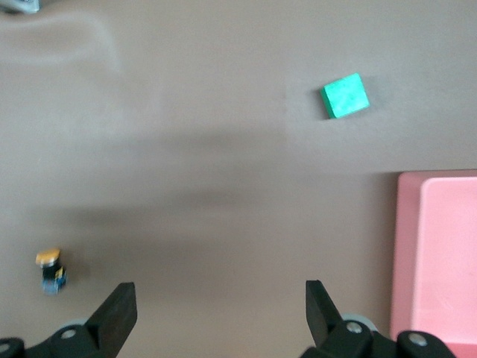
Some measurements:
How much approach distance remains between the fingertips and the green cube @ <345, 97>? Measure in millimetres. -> 252 millimetres
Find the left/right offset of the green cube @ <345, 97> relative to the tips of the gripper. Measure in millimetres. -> Right: 159 millimetres
